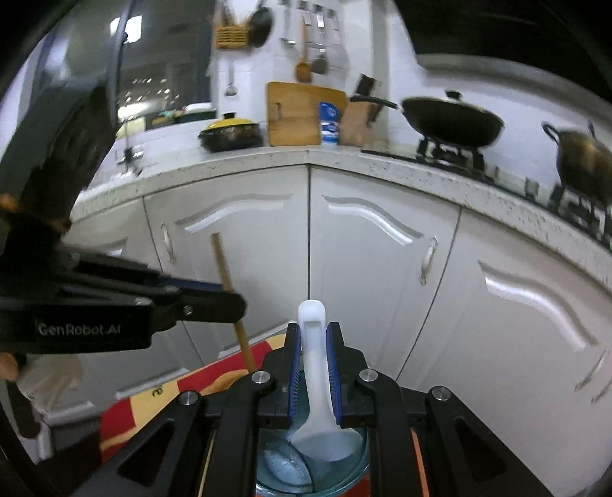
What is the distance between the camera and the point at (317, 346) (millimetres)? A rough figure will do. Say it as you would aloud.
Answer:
one hundred sixteen millimetres
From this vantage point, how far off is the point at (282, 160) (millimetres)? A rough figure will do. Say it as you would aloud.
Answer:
five hundred seventy-three millimetres
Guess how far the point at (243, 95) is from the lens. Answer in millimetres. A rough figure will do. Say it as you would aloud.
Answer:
eight hundred fifty-eight millimetres
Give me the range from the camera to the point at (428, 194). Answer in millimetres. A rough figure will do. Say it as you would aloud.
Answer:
three hundred ninety millimetres
